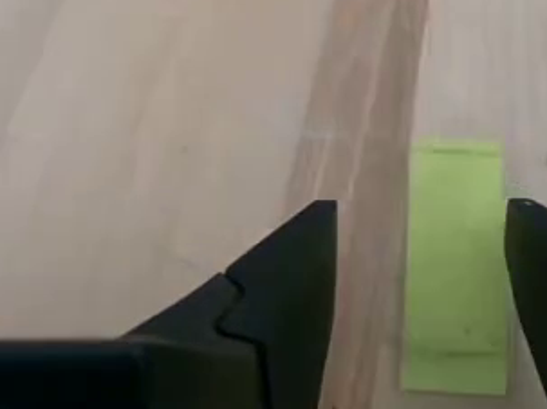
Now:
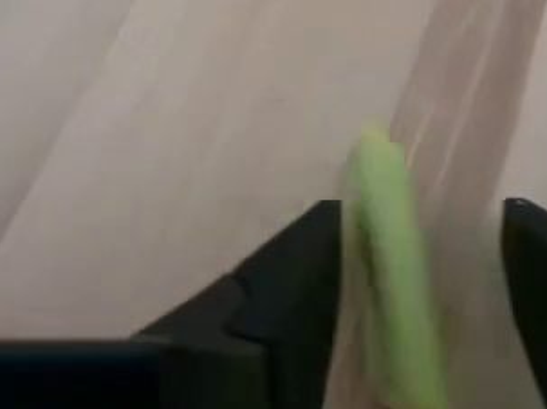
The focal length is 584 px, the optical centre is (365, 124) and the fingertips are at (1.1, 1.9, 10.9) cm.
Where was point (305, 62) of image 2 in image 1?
[206, 108]
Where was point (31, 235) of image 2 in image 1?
out of view
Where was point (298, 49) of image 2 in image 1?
[198, 97]
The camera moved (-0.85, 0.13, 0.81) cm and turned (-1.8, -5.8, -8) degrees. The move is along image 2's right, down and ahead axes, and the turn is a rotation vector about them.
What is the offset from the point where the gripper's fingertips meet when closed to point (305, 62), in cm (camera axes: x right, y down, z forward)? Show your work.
Same point in image 1: (206, 108)
Lens distortion: small
Without the rotation = (206, 108) rotated by (1.8, 5.8, 8) degrees = (273, 73)
Disparity in x = 273 - 305 = -32 px
Pixels from centre = 273 - 365 = -92 px
Depth = (focal length * move right - pixels from centre * move ahead) / disparity = (584 * (-0.85) - (-92) * 0.81) / (-32) = (-496.4 - (-74.52)) / (-32) = -421.88 / (-32) = 13.2 cm
Right of the camera = (x - centre x) * depth / focal length = (305 - 365) * 13.2 / 584 = -1.4 cm
Down from the camera = (y - centre y) * depth / focal length = (62 - 124) * 13.2 / 584 = -1.4 cm
From the fingertips = (right, down, depth) - fingertips = (-1.4, -1.4, 13.2) - (1.1, 1.9, 10.9) = (-2.5, -3.3, 2.3) cm
Would the fingertips close on that exact spot? no
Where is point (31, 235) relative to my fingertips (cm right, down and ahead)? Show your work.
Same point in image 1: out of view, so can't triangulate
Depth ~ 12.0 cm
Right of the camera = (x - centre x) * depth / focal length = (31 - 365) * 12.0 / 584 = -6.9 cm
Down from the camera = (y - centre y) * depth / focal length = (235 - 124) * 12.0 / 584 = 2.3 cm
From the fingertips = (right, down, depth) - fingertips = (-6.9, 2.3, 12.0) - (1.1, 1.9, 10.9) = (-8.0, 0.4, 1.1) cm
Would the fingertips close on that exact spot? no
